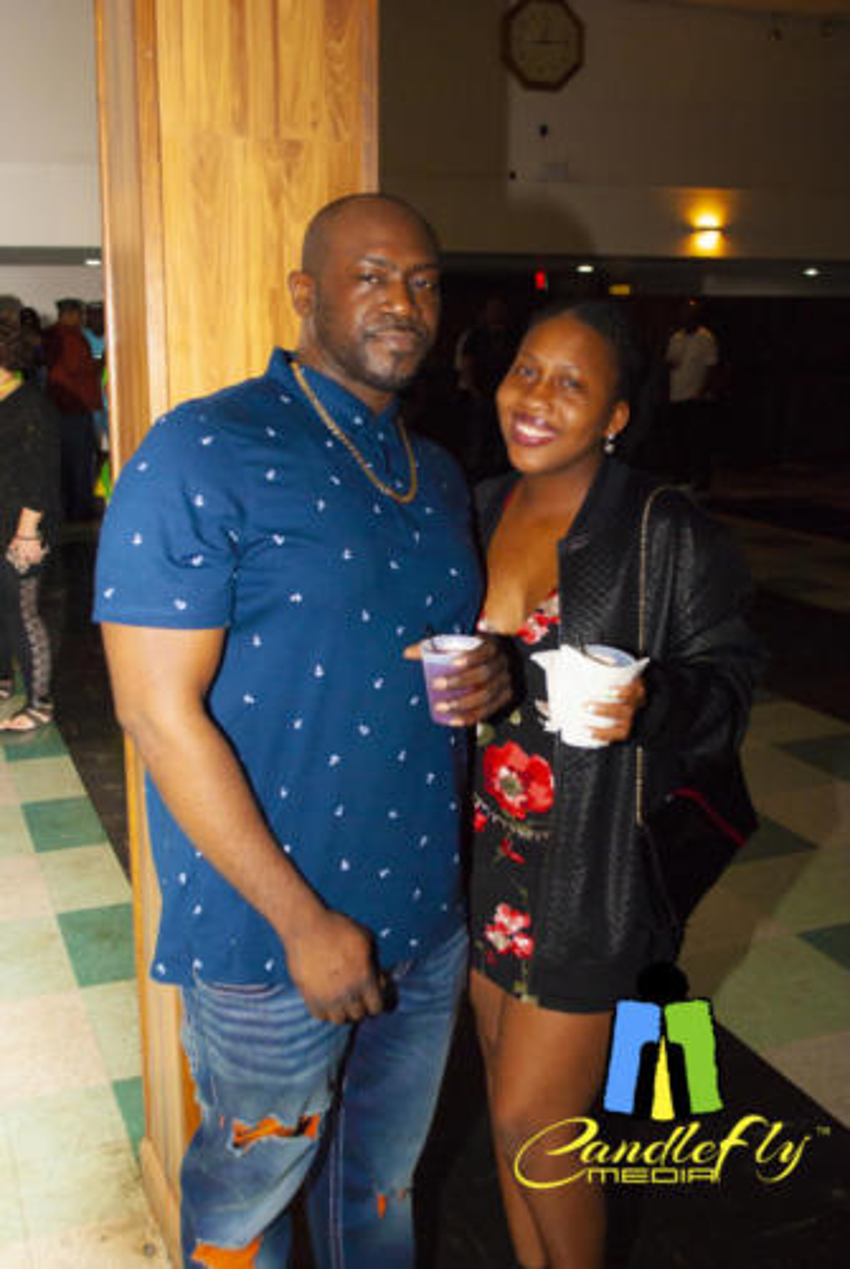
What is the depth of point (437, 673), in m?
1.494
